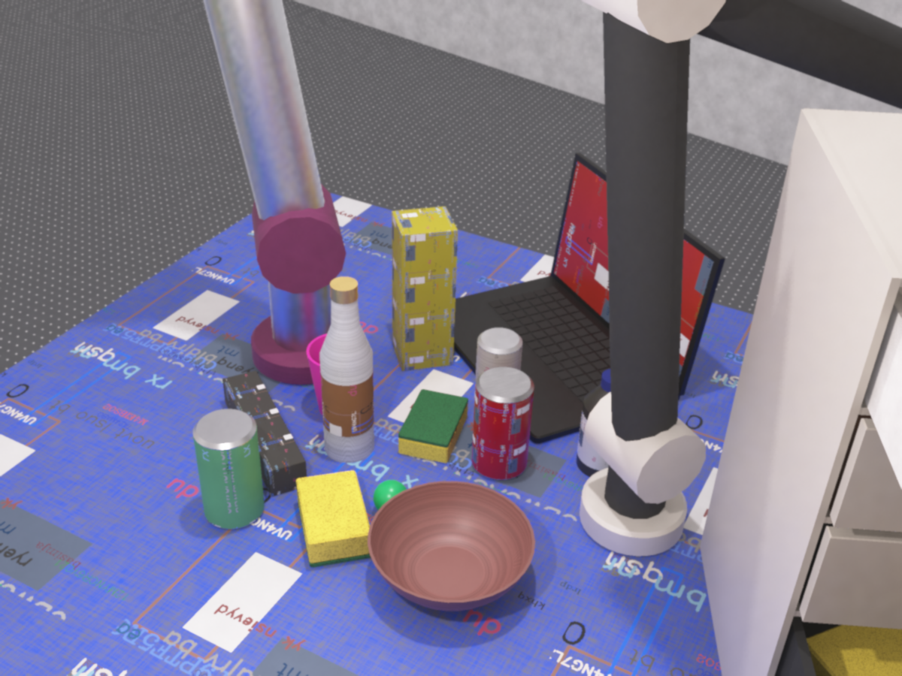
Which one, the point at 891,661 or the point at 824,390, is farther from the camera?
the point at 891,661

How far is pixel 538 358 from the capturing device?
139.8cm

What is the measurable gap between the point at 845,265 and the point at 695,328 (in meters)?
0.58

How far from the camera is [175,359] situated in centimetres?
139.3

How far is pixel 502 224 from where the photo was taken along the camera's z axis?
10.743 feet

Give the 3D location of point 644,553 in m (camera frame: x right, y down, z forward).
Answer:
(0.208, 0.232, 1.114)

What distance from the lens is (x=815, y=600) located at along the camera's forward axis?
2.538 ft

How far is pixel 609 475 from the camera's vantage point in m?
1.12

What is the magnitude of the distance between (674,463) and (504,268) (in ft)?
2.03

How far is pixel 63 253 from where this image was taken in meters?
3.05

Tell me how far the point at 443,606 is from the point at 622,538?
22.2 centimetres

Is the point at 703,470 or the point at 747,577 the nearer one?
the point at 747,577

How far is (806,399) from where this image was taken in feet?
2.58

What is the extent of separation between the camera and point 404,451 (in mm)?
1241

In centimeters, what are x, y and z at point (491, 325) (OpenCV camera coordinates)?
(5.7, -1.7, 146.1)

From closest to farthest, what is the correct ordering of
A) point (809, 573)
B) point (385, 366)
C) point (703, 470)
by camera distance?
point (809, 573) → point (703, 470) → point (385, 366)

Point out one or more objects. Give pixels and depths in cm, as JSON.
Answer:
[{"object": "box", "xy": [270, 433], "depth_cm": 121.1}]

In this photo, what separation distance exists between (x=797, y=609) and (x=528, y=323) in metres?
0.72
